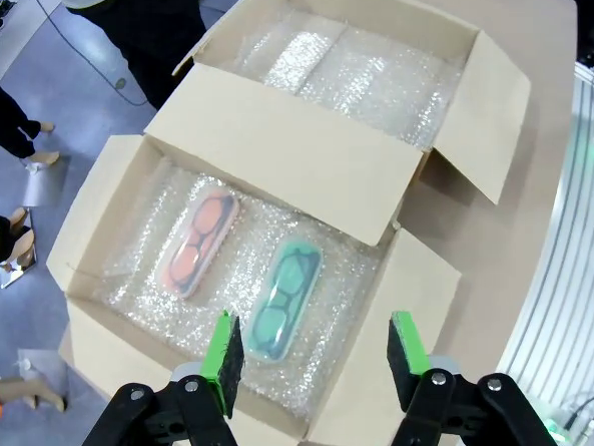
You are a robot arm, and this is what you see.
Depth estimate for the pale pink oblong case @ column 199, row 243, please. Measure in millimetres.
507 millimetres
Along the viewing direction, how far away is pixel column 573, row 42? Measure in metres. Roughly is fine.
0.54 metres
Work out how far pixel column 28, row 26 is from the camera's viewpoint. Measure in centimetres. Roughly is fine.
205 centimetres
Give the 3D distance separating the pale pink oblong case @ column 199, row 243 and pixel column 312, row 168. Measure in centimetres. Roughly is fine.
19 centimetres
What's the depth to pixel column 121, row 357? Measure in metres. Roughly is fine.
0.40 metres
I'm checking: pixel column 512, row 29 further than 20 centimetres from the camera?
Yes
